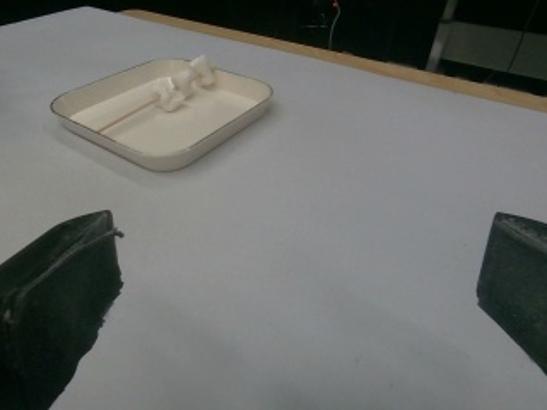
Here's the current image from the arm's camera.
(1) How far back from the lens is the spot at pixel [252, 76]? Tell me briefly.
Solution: Maybe 40.6 centimeters.
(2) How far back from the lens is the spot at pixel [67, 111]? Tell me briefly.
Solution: Maybe 31.3 centimeters.
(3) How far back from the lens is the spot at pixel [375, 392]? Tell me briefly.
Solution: Maybe 15.4 centimeters.
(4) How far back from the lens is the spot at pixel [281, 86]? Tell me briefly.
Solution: Maybe 38.7 centimeters.
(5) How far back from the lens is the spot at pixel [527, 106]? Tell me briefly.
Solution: Maybe 38.2 centimeters.
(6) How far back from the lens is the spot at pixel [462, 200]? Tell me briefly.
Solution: Maybe 25.1 centimeters.
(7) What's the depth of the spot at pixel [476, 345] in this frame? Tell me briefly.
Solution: The spot at pixel [476, 345] sits about 17.2 centimeters away.
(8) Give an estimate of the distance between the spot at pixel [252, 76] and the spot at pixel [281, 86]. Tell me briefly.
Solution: Estimated: 4.1 centimeters.
